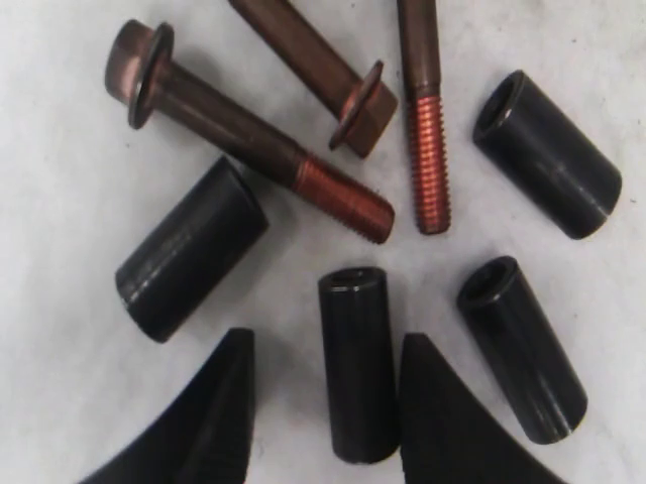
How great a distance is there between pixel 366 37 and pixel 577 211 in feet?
0.21

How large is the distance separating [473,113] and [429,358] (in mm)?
60

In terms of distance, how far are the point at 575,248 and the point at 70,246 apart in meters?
0.12

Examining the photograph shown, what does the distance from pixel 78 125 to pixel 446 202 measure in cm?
8.4

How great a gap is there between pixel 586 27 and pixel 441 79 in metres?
0.04

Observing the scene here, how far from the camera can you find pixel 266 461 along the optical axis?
12.7 centimetres

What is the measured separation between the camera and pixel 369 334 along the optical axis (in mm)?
109

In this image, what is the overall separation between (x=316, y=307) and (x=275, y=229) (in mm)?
22

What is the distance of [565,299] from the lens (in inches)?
5.23

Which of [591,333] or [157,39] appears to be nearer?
[157,39]

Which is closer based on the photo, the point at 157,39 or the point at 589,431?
the point at 157,39

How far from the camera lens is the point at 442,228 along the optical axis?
117 mm

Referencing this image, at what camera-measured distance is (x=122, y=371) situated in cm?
11.8

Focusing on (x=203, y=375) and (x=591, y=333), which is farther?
(x=591, y=333)

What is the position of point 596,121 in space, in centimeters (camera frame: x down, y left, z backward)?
(-2.5, -6.9, -12.8)

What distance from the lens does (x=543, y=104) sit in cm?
11.0

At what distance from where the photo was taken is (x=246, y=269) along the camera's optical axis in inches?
4.69

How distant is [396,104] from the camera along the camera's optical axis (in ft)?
0.36

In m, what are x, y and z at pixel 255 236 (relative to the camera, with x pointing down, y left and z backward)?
(0.003, 0.014, -0.104)

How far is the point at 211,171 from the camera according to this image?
0.10 m

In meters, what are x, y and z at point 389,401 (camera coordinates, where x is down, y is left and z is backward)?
(0.041, -0.015, -0.112)
